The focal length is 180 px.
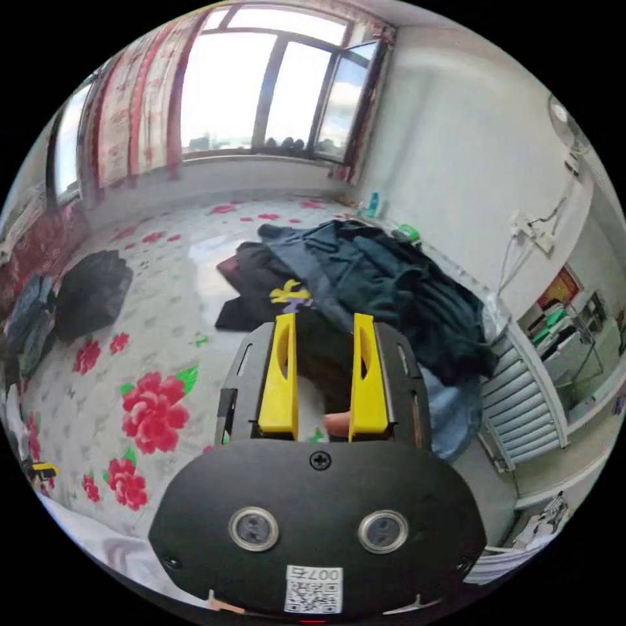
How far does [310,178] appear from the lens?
5.124 ft

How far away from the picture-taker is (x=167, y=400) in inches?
15.89

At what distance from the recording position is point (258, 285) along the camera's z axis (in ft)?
2.058

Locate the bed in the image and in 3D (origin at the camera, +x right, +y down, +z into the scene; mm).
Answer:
[162,293], at (-635, -107, 636)

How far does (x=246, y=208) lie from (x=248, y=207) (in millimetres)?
34

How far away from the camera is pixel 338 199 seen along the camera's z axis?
1.829m

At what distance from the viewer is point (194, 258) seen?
805 millimetres

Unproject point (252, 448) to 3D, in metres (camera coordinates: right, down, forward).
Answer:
(-0.018, 0.041, 0.048)

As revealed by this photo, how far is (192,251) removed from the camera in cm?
84.3

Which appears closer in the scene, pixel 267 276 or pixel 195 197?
pixel 267 276

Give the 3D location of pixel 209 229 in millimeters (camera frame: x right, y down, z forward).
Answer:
(-653, -575, 1007)

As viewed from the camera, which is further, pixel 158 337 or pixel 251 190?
pixel 251 190

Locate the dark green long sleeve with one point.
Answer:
(398, 287)

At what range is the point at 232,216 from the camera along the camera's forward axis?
1.160 meters

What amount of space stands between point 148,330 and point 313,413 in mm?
648

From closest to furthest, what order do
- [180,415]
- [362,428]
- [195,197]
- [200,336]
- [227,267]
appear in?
1. [362,428]
2. [180,415]
3. [200,336]
4. [227,267]
5. [195,197]

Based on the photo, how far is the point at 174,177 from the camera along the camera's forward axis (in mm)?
975

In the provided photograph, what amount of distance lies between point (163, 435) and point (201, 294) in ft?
1.745

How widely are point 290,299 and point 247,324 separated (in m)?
0.188
